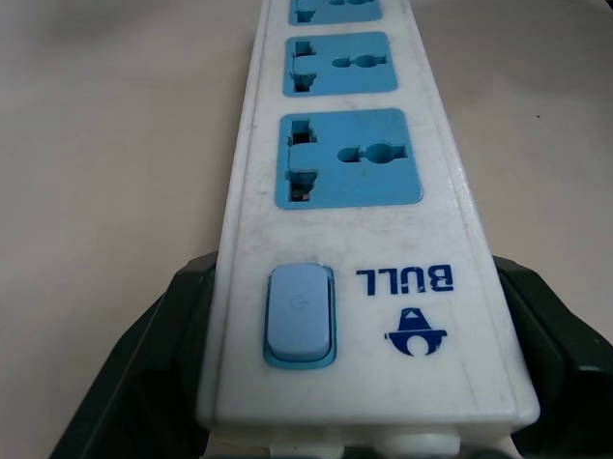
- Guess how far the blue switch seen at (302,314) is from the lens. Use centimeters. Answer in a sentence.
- The depth of the blue switch seen at (302,314) is 6.6 cm.
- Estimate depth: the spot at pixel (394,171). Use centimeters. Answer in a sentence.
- The estimated depth of the spot at pixel (394,171) from the camera is 8.6 cm.
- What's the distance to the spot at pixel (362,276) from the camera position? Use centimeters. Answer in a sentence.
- The camera is separated from the spot at pixel (362,276) by 7.2 cm.
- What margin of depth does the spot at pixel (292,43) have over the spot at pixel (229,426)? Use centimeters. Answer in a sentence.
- The camera's distance to the spot at pixel (292,43) is greater than its distance to the spot at pixel (229,426) by 5.6 cm.
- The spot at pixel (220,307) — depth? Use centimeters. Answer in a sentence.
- The spot at pixel (220,307) is at a depth of 7.0 cm.
